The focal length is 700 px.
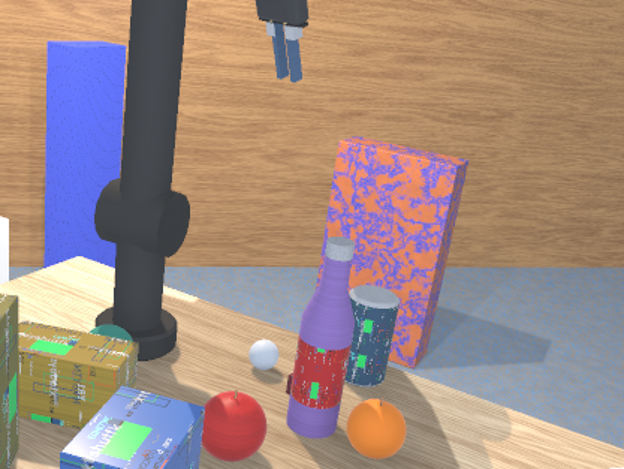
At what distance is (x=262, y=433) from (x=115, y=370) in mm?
167

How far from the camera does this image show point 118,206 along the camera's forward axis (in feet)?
2.819

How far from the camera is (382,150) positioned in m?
2.807

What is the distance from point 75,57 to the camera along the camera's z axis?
8.997 ft

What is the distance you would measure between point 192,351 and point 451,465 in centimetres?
37.0

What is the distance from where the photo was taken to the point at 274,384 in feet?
2.967

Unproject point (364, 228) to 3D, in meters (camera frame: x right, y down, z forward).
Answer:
(0.215, -0.024, 2.915)

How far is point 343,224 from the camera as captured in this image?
9.682 ft

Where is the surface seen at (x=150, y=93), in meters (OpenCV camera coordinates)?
(-0.189, -0.165, 0.817)

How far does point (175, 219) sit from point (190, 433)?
40.3 cm

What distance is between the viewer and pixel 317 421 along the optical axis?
799mm

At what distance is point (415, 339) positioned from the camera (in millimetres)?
2933

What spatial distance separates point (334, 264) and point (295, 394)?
0.164 meters

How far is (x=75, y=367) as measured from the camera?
2.393 ft
